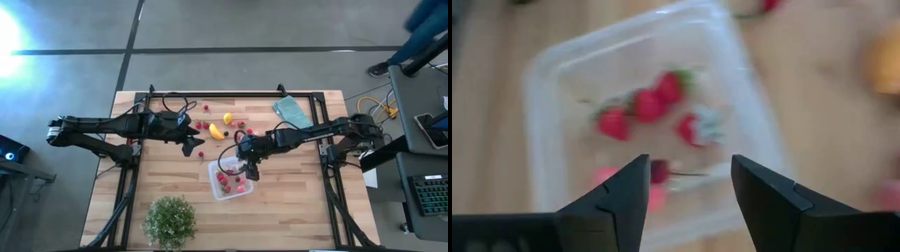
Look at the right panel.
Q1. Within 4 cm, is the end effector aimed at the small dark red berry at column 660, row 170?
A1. No

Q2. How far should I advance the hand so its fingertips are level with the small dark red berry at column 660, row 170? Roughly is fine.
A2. About 8 cm

